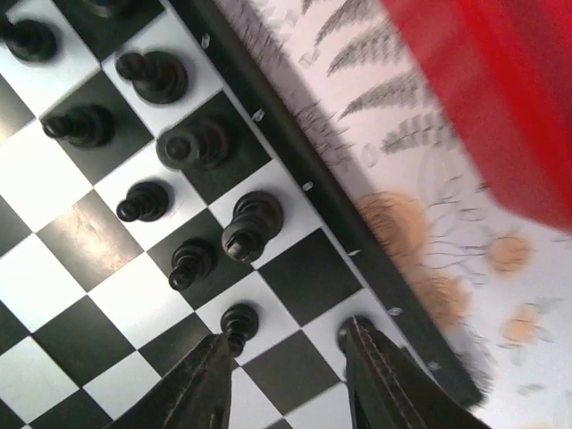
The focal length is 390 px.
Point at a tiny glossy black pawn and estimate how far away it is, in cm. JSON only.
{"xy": [240, 316], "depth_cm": 15.3}
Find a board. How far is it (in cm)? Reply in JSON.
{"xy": [54, 328], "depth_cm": 16.0}
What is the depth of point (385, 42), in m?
0.151
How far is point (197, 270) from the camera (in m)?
0.143
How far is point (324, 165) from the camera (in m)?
0.146
